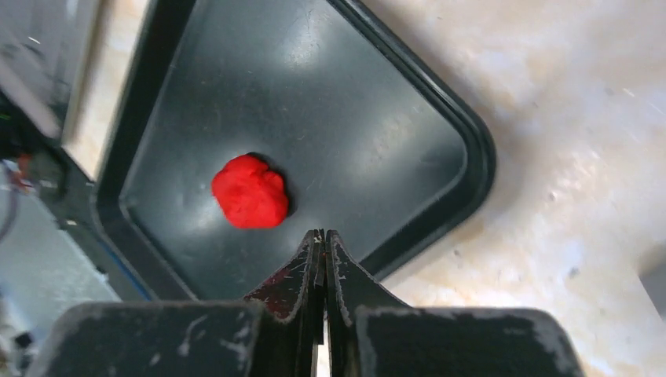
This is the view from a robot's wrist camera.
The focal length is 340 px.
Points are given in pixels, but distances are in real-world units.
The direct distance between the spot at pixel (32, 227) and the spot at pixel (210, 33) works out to 47 centimetres.
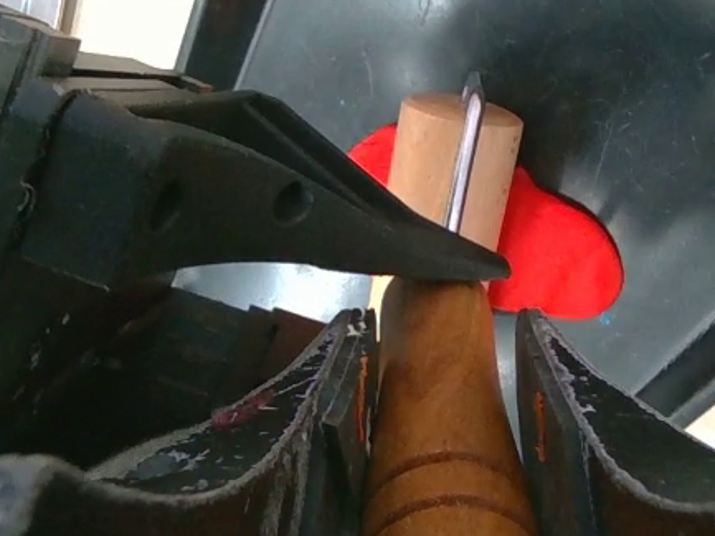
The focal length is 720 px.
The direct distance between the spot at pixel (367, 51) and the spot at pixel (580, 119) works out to 9 centimetres.
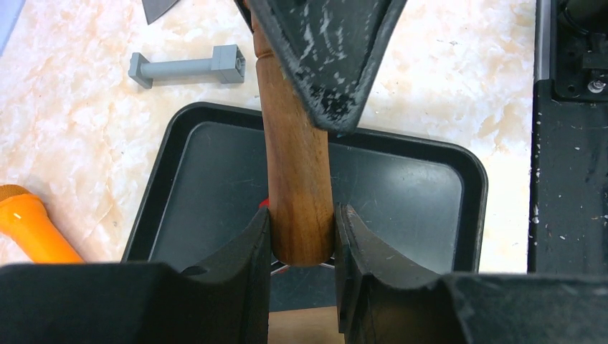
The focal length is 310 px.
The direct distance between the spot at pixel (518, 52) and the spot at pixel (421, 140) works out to 16 centimetres.
